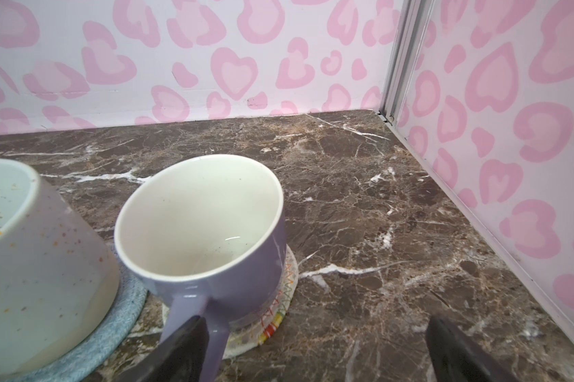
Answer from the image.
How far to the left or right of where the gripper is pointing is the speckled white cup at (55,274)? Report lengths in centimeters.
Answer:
left: 13.8
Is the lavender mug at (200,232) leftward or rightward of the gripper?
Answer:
left
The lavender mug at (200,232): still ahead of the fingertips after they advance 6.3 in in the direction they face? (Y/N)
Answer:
N
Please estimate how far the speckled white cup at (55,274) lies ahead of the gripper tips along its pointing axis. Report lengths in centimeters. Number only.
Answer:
3.3
